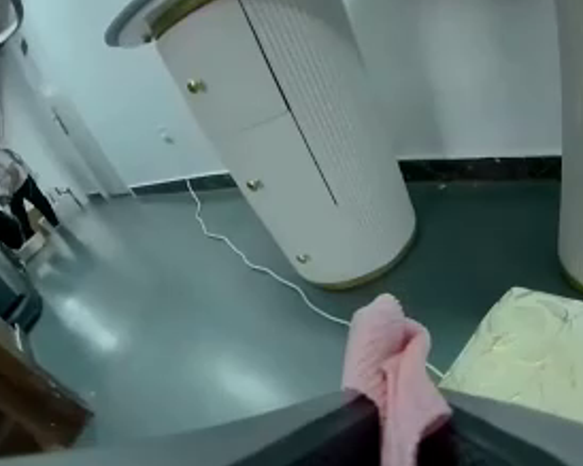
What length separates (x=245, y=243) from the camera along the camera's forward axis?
1.303 m

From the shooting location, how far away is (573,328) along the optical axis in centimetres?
12.1

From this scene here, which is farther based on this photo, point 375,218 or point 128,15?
point 375,218

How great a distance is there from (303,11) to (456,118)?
0.580 m

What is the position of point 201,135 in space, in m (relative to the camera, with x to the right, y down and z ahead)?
(-0.492, -0.509, 1.716)

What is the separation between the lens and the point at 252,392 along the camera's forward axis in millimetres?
765

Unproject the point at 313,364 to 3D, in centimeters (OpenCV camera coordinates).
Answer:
(4.2, 31.0, 73.1)

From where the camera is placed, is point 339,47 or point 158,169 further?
point 158,169

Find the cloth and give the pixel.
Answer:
(392, 420)

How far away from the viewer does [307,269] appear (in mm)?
839

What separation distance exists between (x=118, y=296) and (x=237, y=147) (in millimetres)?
1253

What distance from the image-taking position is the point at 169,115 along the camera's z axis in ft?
5.859

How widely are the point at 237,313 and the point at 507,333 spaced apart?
934 millimetres

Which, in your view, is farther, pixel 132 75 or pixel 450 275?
pixel 132 75

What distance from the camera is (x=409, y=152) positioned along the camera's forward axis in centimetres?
102.3

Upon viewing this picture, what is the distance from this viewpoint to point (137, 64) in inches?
65.00

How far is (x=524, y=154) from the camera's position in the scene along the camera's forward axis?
76.0 cm

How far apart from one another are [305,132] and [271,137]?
2.58 inches
